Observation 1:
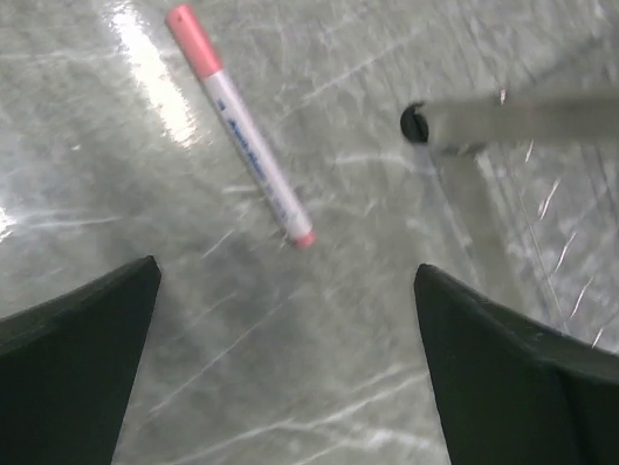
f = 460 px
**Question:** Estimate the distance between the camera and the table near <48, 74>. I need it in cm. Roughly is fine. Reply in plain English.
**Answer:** Looking through the camera, the table near <48, 74> is about 18 centimeters away.

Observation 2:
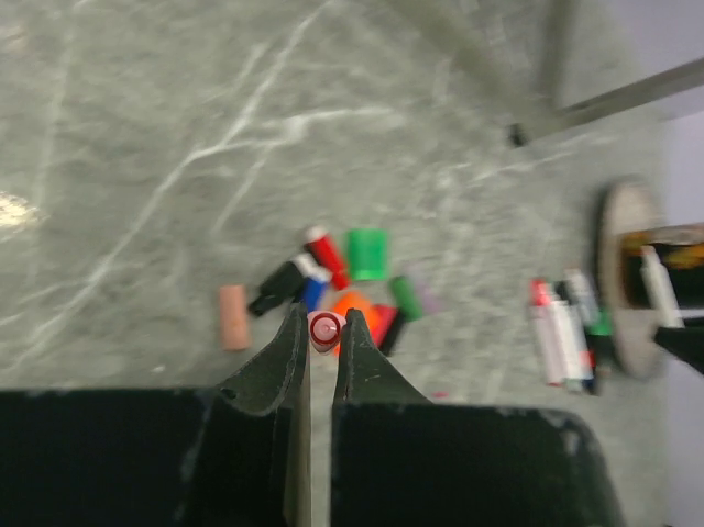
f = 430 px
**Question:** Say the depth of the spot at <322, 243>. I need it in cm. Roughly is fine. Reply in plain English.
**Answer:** In camera coordinates, the spot at <322, 243> has a depth of 24 centimeters.

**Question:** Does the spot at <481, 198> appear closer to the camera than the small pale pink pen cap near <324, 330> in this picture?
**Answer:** no

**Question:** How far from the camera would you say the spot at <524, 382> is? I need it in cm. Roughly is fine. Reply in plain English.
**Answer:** In this image, the depth of the spot at <524, 382> is roughly 39 centimeters.

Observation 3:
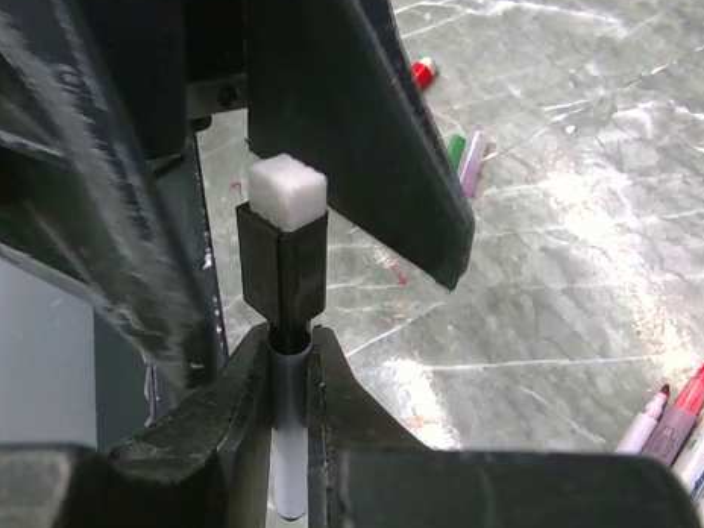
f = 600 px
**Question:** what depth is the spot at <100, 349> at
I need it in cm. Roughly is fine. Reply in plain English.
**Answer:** Relative to the camera, the spot at <100, 349> sits at a depth of 45 centimeters.

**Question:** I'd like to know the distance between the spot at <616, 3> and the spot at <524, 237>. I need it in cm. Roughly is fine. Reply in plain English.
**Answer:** The actual distance between the spot at <616, 3> and the spot at <524, 237> is close to 17 centimeters.

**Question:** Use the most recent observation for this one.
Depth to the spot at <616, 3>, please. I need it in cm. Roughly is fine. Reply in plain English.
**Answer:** The spot at <616, 3> sits 38 centimeters from the camera.

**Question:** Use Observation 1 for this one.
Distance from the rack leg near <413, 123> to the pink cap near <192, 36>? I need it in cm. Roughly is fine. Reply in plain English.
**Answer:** From the pink cap near <192, 36> to the rack leg near <413, 123> it is 12 centimeters.

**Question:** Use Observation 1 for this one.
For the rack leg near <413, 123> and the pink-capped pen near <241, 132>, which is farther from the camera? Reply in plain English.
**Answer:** From the camera's viewpoint, the farther of the rack leg near <413, 123> and the pink-capped pen near <241, 132> is the rack leg.

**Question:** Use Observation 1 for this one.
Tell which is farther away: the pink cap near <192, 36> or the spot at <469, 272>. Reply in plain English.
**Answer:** Out of the pink cap near <192, 36> and the spot at <469, 272>, the one further from the camera is the spot at <469, 272>.

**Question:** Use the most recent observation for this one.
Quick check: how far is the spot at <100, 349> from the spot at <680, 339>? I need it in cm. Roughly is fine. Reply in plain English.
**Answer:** Measured in 3D, the distance from the spot at <100, 349> to the spot at <680, 339> is 39 centimeters.

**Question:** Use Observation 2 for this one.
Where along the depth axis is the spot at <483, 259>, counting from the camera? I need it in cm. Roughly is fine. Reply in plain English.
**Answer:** From the lens, the spot at <483, 259> is about 36 centimeters away.

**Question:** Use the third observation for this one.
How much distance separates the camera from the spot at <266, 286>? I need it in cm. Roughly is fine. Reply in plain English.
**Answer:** From the lens, the spot at <266, 286> is about 12 centimeters away.

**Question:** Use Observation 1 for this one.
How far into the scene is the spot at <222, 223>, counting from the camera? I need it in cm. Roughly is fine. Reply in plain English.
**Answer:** The scene depth at the spot at <222, 223> is 22 centimeters.

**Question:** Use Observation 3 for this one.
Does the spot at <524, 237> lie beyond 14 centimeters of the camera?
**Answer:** yes

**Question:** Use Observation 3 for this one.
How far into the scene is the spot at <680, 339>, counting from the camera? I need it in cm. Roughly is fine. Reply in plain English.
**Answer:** Relative to the camera, the spot at <680, 339> sits at a depth of 28 centimeters.

